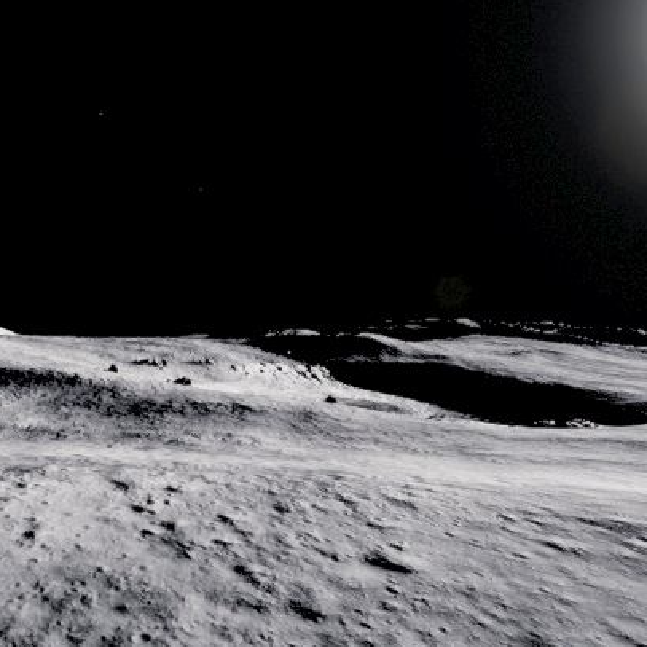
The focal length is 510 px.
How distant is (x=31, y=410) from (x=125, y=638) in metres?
65.3

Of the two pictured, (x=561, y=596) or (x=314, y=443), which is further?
(x=314, y=443)

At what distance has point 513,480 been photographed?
88.1 ft

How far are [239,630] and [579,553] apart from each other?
996 centimetres

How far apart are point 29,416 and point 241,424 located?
1004 inches

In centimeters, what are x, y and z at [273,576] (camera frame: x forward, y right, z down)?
(1208, -119, 623)

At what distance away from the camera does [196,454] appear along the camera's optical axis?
38293 millimetres

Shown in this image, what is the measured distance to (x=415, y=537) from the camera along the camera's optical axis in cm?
1485

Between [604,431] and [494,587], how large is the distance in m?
59.1

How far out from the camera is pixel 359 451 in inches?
1777

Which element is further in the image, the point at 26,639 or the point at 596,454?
the point at 596,454

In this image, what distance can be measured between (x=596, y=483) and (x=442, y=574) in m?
19.7

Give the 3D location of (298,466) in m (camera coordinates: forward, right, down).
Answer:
(29.82, -1.36, 8.67)

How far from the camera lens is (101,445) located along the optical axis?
146 ft

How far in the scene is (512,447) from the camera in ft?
158

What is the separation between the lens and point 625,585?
11704mm

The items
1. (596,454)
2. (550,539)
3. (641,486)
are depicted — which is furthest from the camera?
(596,454)

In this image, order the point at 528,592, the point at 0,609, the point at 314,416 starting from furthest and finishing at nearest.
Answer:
1. the point at 314,416
2. the point at 528,592
3. the point at 0,609

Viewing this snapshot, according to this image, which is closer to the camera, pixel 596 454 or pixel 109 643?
pixel 109 643

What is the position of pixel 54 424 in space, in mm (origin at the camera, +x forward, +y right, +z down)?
(59001, -29668, 11832)

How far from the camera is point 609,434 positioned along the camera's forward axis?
57.3 metres

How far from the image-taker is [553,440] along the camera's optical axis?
52.3 meters

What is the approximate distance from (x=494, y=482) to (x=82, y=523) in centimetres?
1938
